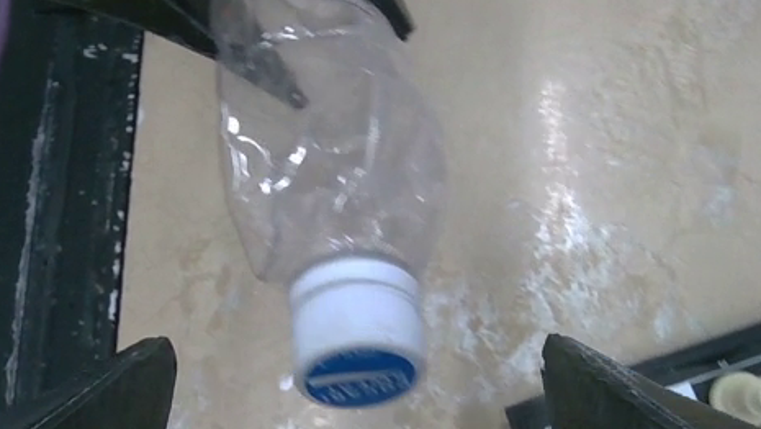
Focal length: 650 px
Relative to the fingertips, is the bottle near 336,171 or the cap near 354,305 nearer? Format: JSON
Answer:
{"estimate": "cap"}
